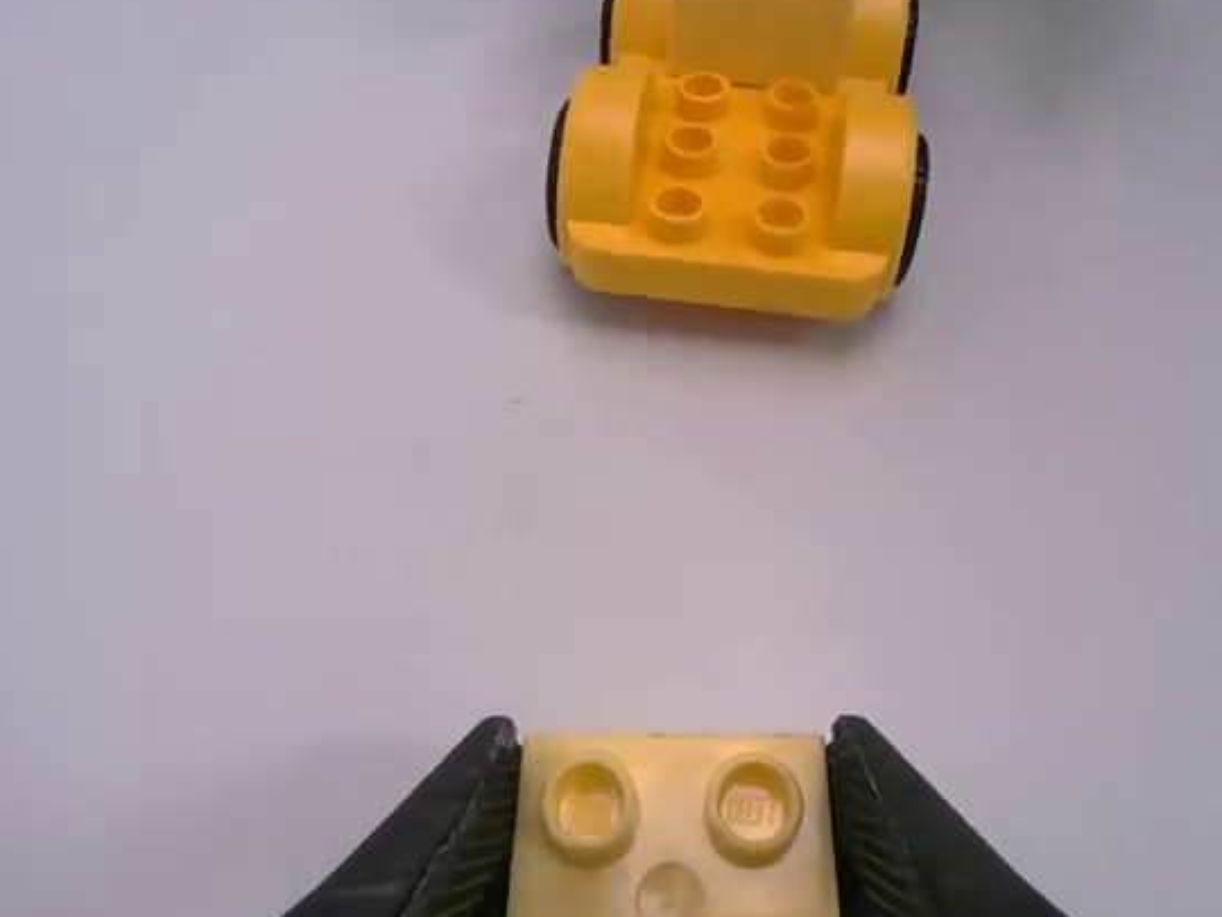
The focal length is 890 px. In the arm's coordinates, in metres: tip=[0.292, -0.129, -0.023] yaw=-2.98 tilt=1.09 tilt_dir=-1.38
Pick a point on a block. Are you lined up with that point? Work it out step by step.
Block: pixel (673, 888)
Where the gripper would land if lowered straight down: (671, 766)
Error right in the picture ≈ 0.001 m
Error up in the picture ≈ -0.013 m
Picture right, in the arm's axes = (cos(yaw), sin(yaw)) = (cos(-2.98), sin(-2.98)) = (-0.987, -0.161)
Picture up, in the arm's axes = (-sin(yaw), cos(yaw)) = (0.161, -0.987)
Move = error right × picture right + error up × picture up = 0.001 × (-0.987, -0.161) + (-0.013) × (0.161, -0.987) = (-0.003, 0.013) m
Goal = tip + move = (0.292, -0.129) + (-0.003, 0.013) = (0.289, -0.116) m
Distance to move = √((-0.003)² + 0.013²) = 0.013 m
Lined up (within 0.02 m)? 0.013 < 0.02, so yes
